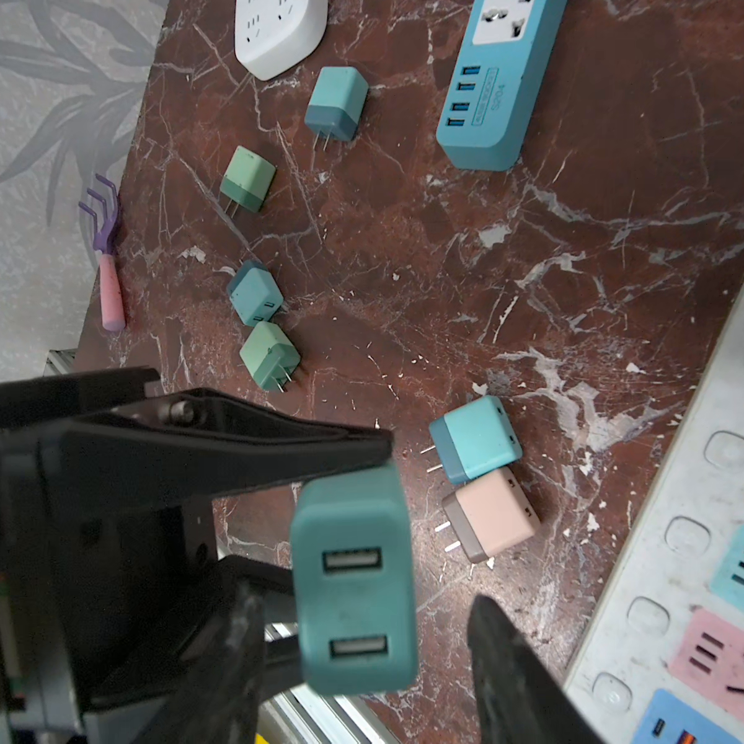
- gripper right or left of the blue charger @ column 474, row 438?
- Left
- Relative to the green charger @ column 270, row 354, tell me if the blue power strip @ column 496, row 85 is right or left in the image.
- Right
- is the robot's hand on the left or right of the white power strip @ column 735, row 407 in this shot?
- Left
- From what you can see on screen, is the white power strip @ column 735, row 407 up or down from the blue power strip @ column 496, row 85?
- Down
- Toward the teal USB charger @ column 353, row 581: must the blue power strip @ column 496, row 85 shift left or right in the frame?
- Left
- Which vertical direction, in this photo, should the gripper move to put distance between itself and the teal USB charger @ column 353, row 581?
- Down
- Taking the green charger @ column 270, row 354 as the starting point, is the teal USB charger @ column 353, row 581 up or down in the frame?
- Down
